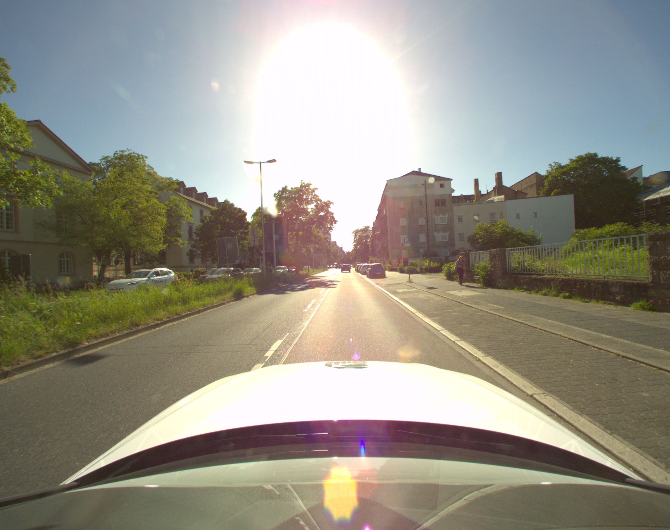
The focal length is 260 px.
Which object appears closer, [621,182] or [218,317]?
[218,317]

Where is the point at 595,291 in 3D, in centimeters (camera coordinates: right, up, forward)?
(762, -76, 733)

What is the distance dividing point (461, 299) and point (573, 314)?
3503 millimetres

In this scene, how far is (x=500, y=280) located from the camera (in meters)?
11.9

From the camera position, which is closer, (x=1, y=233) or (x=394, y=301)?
(x=394, y=301)

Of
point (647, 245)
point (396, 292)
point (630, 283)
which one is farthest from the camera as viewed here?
point (396, 292)

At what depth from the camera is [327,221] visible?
31270 mm

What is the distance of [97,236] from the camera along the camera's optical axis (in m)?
24.0

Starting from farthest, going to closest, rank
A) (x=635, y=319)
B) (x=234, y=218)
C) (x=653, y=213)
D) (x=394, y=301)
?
(x=653, y=213), (x=234, y=218), (x=394, y=301), (x=635, y=319)

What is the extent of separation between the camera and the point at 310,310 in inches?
338

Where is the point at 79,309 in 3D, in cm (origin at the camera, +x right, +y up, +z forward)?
(-559, -95, 586)

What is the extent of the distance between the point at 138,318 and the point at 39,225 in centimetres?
2435

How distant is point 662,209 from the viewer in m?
44.2

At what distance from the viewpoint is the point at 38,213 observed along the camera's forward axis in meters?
24.6

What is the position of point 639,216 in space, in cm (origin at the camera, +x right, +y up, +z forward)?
(5727, 902, 4674)

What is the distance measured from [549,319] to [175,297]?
10.5 m

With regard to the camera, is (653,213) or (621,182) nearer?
(621,182)

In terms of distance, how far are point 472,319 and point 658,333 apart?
3077 millimetres

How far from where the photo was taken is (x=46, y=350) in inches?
179

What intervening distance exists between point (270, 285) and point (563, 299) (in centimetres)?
1517

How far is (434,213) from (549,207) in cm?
2115

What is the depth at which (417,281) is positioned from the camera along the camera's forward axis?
1847 cm

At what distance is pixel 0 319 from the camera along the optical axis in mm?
5141
